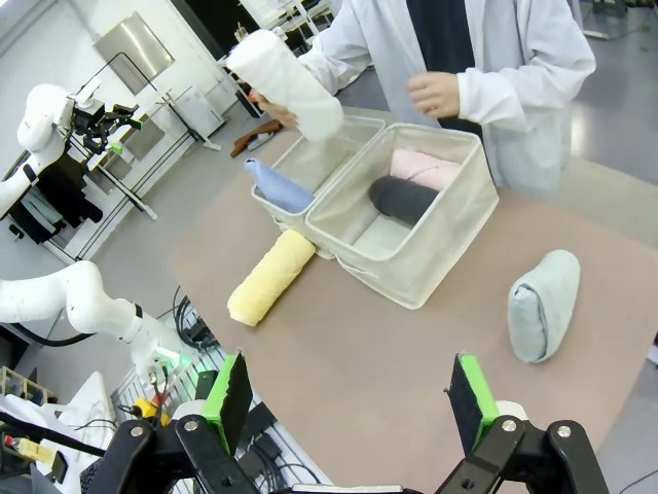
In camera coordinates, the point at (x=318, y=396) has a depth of 24 inches.
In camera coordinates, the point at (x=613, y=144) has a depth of 61 inches.
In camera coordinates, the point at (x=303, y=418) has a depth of 23 inches.
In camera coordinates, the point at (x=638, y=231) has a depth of 50 inches.
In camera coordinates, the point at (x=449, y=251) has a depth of 24 inches.
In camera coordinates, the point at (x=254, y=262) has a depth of 35 inches.
